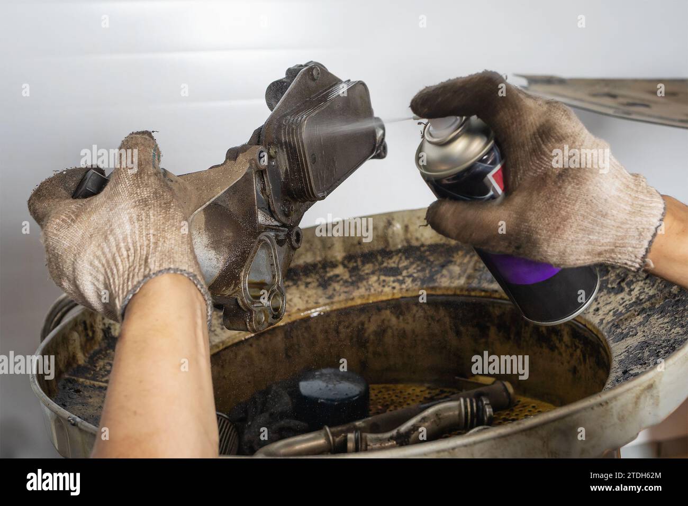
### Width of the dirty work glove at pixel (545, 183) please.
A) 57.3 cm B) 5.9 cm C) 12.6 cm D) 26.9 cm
C

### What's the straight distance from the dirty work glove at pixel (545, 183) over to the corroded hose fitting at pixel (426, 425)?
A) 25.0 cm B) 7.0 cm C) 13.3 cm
A

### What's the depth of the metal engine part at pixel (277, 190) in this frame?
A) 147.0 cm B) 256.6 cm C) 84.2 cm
C

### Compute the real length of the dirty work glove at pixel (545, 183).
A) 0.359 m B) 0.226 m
B

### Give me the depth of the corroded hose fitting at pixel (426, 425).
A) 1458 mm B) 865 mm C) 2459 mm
B

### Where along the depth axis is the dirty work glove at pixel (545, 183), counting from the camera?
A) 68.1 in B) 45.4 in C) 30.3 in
C

